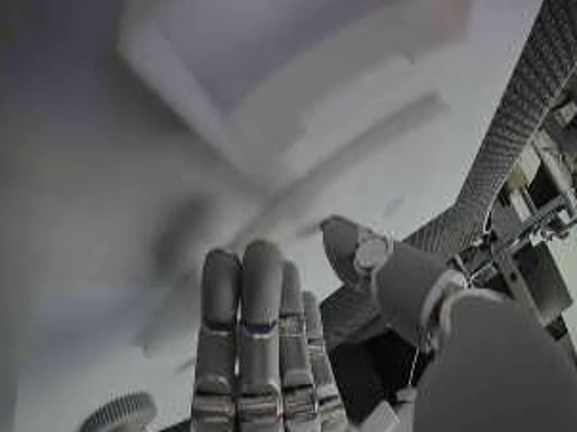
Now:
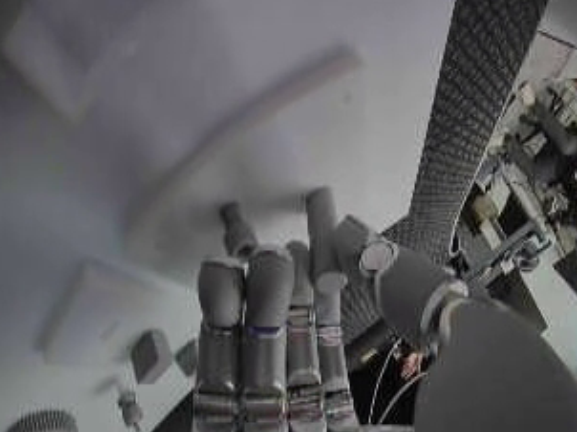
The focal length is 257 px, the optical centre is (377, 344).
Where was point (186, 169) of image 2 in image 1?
[295, 191]
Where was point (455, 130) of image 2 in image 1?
[503, 136]
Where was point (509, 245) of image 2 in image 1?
[538, 218]
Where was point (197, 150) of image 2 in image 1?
[307, 176]
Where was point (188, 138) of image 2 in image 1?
[302, 167]
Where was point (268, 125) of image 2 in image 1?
[366, 154]
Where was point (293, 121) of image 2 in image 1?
[384, 150]
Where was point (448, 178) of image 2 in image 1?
[489, 173]
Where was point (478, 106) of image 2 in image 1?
[525, 114]
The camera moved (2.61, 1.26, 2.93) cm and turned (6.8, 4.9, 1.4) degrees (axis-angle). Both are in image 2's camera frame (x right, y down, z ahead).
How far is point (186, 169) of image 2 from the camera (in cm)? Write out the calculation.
Same point in image 1: (295, 191)
Lens distortion: too large to triangulate
Estimated depth ≈ 7.0 cm
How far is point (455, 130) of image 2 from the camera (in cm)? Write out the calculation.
Same point in image 1: (503, 136)
Lens distortion: too large to triangulate
Estimated depth ≈ 16.8 cm
